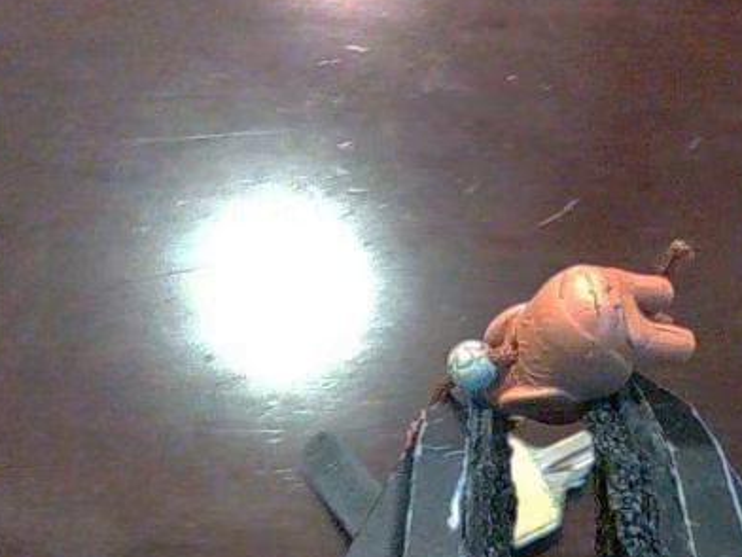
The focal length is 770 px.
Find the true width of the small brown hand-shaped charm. 0.6 inches
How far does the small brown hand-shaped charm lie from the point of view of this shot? 3.4 inches
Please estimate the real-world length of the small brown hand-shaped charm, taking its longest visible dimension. 1.0 inches
